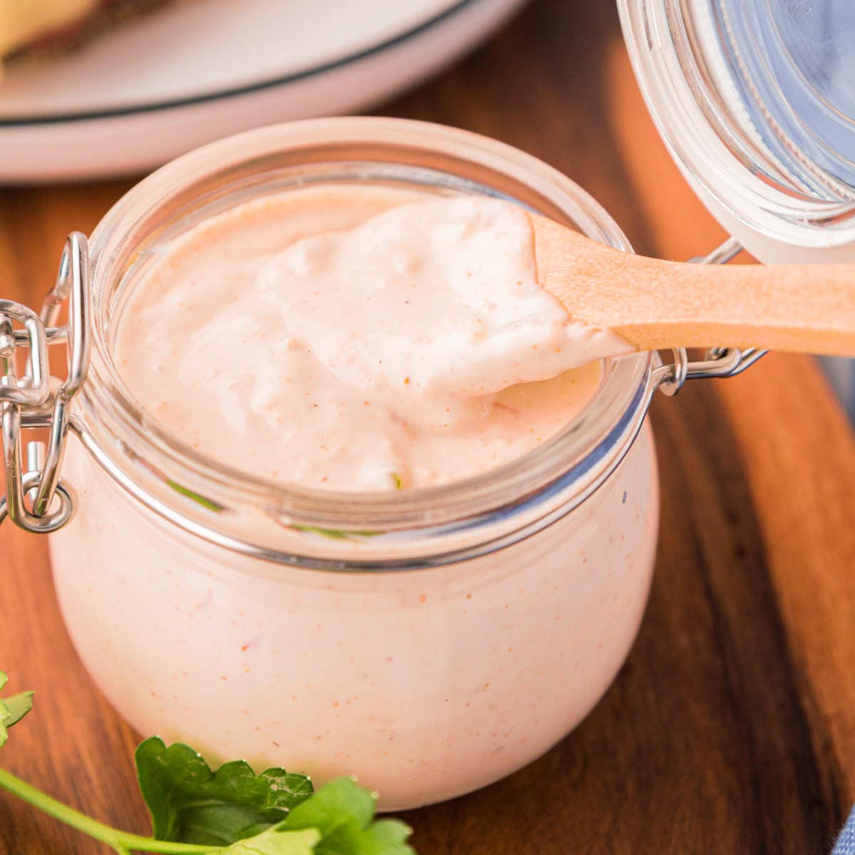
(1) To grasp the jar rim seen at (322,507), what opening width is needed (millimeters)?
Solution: Something like 78 mm.
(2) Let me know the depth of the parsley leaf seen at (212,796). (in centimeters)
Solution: Estimated at 26.4 cm.
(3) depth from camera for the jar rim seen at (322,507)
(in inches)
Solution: About 9.5 in.
